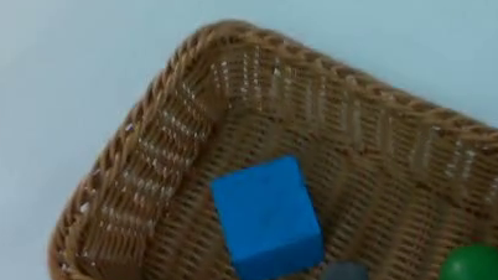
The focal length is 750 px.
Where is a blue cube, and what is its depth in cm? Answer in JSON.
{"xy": [263, 202], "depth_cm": 40.9}
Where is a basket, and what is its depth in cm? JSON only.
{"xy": [411, 181], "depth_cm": 47.2}
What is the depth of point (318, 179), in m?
0.477
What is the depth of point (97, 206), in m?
0.417
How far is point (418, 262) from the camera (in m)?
0.447
